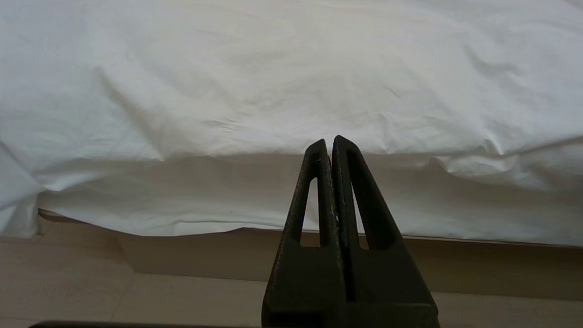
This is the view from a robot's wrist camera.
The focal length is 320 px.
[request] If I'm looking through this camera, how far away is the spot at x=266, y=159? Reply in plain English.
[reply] The spot at x=266, y=159 is at a depth of 39.5 cm.
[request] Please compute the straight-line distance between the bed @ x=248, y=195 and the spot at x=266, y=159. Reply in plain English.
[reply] The estimated distance from the spot at x=266, y=159 to the bed @ x=248, y=195 is 15.9 cm.
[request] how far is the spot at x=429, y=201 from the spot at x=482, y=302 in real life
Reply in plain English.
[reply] Straight-line distance, the spot at x=482, y=302 to the spot at x=429, y=201: 46.8 cm.
